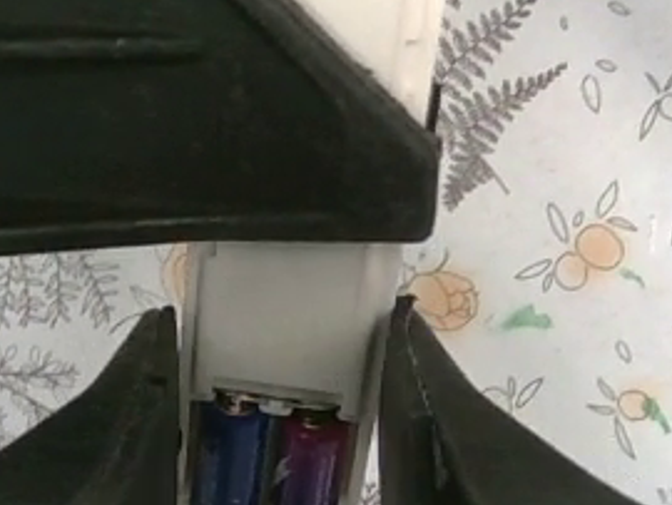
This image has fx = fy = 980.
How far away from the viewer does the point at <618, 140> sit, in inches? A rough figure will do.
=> 10in
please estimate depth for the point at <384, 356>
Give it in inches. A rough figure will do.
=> 5in
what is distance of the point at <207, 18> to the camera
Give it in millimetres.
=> 110mm
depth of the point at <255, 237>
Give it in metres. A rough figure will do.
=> 0.12m
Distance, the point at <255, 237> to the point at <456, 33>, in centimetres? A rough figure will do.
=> 16cm
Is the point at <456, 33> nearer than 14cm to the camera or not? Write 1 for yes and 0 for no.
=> 0
